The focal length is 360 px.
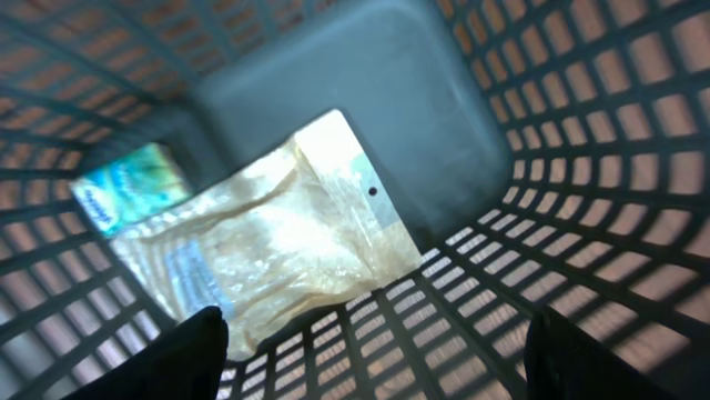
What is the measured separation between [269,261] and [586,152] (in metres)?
0.258

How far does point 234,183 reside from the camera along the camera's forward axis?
315mm

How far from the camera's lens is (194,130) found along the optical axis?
315 millimetres

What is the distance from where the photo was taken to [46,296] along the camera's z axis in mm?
237

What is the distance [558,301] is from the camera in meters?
0.198

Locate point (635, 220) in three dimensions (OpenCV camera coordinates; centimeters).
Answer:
(16.6, 1.1, 21.2)

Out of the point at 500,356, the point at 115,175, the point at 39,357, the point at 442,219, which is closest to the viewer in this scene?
the point at 500,356

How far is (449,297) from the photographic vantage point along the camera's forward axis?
0.255 m

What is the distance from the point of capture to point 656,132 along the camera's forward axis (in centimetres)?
20.6

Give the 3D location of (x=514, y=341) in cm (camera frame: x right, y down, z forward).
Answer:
(8.3, 7.4, 18.9)

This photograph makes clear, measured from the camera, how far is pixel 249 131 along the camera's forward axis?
321 mm

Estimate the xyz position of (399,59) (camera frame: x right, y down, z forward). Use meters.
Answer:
(0.040, -0.131, 0.334)

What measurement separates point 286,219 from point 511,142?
21.4 centimetres

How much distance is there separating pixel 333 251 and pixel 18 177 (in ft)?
0.757

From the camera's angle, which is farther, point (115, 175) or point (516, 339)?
point (115, 175)

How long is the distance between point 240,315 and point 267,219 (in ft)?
0.275

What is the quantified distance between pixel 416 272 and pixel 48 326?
264 mm

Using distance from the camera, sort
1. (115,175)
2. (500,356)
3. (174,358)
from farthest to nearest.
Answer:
(115,175) → (500,356) → (174,358)

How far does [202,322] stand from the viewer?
0.083 metres

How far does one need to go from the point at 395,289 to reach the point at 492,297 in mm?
90

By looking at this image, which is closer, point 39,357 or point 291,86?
point 39,357

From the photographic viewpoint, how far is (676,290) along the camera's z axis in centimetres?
16.7
